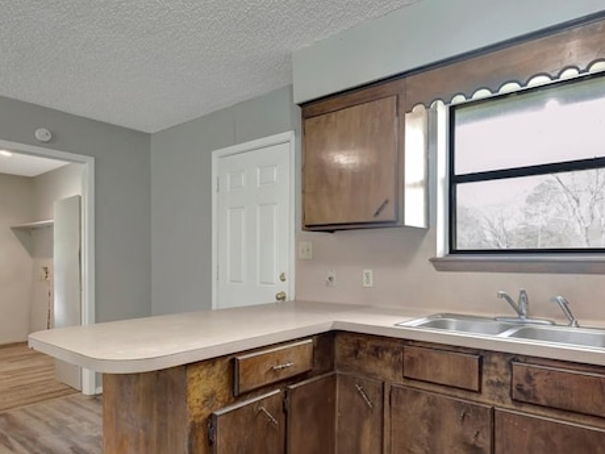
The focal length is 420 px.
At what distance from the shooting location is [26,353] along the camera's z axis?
17.6 ft

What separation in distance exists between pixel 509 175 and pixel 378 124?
736 millimetres

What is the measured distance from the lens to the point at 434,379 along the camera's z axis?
162 cm

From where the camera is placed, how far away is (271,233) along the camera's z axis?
3172 millimetres

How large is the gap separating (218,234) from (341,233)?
1293 millimetres

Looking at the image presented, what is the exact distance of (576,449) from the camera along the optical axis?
1.30 meters

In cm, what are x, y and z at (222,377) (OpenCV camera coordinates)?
(-28, 53, 146)

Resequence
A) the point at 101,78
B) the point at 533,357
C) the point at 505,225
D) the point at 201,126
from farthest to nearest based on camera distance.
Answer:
the point at 201,126 → the point at 101,78 → the point at 505,225 → the point at 533,357

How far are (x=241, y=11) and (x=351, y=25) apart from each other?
589mm

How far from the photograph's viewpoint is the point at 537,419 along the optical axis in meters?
1.38

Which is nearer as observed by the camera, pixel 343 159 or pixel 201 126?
pixel 343 159

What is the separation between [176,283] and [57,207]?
1.48 metres

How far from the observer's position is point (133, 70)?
2922 millimetres

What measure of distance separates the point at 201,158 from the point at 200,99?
0.54m

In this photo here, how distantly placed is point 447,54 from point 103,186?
3.17 m

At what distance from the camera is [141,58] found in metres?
2.75

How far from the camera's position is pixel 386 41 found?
2.25m

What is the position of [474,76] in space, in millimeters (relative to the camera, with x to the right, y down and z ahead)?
(795, -688, 1972)

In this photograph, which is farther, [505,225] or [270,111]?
[270,111]

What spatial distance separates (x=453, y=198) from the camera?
237 cm

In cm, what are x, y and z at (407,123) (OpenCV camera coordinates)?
(54, -53, 220)

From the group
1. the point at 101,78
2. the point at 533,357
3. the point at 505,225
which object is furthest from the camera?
the point at 101,78

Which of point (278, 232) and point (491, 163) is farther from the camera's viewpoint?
point (278, 232)
